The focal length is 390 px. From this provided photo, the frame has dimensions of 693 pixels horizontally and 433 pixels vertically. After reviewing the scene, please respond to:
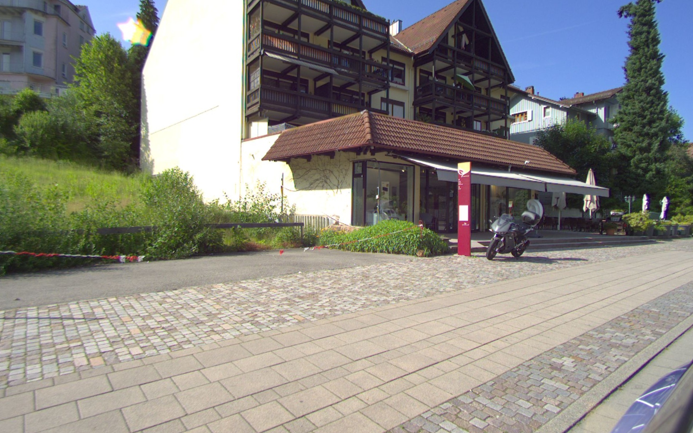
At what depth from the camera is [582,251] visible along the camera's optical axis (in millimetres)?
13460

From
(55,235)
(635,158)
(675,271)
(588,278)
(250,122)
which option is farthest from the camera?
(635,158)

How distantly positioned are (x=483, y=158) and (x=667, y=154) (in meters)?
33.5

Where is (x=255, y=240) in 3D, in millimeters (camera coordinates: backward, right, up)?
(-14718, -3462, -877)

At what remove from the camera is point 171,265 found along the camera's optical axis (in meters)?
9.02

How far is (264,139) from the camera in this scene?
19.4m

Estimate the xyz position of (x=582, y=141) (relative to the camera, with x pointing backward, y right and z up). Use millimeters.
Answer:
(-35035, 20690, 6368)

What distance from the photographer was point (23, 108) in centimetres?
3046

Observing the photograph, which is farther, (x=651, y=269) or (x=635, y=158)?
(x=635, y=158)

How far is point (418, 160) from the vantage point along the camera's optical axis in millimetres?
13191

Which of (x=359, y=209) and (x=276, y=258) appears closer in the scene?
(x=276, y=258)

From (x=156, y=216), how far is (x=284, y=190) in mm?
7474

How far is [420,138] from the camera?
1482 cm

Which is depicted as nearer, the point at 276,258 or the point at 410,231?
the point at 276,258

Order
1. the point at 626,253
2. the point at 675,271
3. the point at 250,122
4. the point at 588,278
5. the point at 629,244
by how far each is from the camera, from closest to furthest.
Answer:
the point at 588,278 → the point at 675,271 → the point at 626,253 → the point at 629,244 → the point at 250,122

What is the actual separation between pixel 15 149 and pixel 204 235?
27.5m

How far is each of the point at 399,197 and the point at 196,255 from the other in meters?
13.3

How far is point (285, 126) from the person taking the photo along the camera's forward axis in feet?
61.2

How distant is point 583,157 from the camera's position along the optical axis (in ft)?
112

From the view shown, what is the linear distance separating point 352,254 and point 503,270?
4.13 meters

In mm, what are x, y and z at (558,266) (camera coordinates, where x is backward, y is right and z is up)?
(-9607, 5073, -1152)

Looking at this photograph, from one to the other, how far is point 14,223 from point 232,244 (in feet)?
18.0

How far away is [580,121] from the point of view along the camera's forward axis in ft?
115
